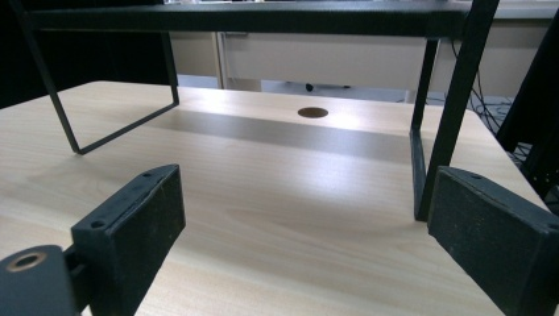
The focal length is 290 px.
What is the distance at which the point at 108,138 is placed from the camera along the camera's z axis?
32.5cm

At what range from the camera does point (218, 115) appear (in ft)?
1.27

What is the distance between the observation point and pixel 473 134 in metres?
0.32

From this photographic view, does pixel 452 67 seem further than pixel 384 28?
Yes

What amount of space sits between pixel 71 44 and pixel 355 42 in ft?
4.07

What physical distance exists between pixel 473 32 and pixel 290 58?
4.674 feet

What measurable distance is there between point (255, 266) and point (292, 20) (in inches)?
5.72

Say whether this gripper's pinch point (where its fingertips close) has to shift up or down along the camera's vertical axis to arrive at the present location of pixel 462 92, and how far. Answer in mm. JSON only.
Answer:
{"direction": "up", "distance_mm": 41}

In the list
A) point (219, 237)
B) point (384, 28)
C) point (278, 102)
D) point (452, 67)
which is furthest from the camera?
point (452, 67)

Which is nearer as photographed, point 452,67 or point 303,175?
point 303,175

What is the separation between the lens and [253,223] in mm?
205

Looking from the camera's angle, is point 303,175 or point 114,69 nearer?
point 303,175

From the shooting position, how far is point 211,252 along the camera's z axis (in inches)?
7.17

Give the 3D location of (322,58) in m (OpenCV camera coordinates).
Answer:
(0.213, -0.494, 1.423)

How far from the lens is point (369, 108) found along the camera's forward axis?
397mm

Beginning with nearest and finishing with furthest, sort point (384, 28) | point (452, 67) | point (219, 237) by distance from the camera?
point (384, 28) < point (219, 237) < point (452, 67)

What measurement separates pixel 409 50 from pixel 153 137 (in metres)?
1.27

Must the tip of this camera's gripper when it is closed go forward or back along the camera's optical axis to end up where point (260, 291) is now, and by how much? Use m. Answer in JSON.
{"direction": "forward", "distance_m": 0.045}

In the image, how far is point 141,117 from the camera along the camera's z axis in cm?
38.7

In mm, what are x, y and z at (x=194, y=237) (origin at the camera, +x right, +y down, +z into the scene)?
(-57, 54, 194)

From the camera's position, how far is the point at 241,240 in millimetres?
190

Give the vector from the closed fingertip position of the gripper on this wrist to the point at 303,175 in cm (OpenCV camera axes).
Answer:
(1.3, 0.9, 14.4)

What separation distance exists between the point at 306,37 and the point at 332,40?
0.13m

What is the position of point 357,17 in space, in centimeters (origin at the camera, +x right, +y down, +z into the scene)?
(4.1, -7.4, 15.0)

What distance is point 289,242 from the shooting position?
0.19 meters

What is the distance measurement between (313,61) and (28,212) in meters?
1.39

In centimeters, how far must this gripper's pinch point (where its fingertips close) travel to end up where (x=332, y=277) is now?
8.4
